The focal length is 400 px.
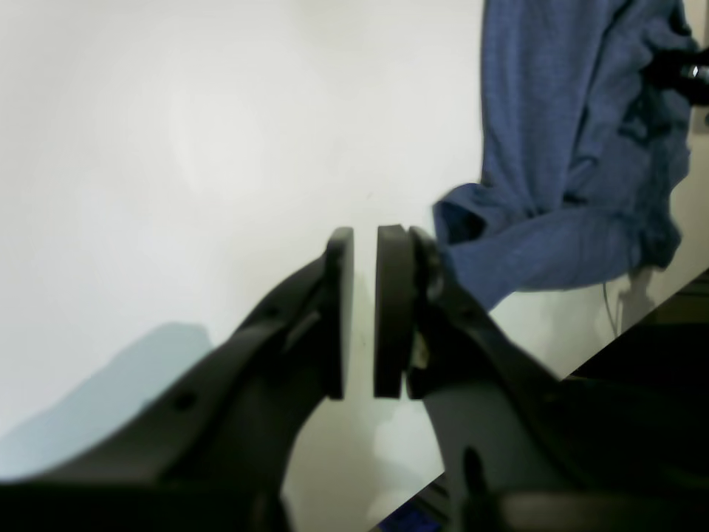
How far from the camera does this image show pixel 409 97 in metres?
0.282

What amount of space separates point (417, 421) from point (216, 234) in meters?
0.198

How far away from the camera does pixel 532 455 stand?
0.056 metres

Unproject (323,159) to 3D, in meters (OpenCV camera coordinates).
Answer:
(-0.019, -0.066, 0.255)

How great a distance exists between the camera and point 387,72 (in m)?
0.273

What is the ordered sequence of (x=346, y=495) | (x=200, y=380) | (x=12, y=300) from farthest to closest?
1. (x=346, y=495)
2. (x=12, y=300)
3. (x=200, y=380)

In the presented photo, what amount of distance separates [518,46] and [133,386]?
354 millimetres

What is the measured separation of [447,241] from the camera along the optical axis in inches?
11.61

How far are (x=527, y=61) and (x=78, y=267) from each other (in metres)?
0.338

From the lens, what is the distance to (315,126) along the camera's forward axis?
251 mm

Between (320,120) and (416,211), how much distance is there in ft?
0.303

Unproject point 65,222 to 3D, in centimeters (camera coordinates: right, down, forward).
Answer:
(-13.5, -2.0, 19.6)

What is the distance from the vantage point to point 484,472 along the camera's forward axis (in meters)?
0.070

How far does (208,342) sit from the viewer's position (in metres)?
0.229

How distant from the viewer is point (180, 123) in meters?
0.217

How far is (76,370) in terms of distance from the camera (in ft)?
0.659

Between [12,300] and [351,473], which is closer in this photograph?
[12,300]

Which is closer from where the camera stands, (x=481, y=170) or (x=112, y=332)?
(x=112, y=332)

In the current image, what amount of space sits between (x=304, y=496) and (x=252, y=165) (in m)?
0.209

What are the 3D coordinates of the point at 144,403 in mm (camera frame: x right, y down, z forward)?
(-108, 71, 214)

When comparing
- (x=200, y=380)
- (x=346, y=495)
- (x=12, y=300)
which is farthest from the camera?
(x=346, y=495)

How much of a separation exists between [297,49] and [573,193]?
27.4 cm
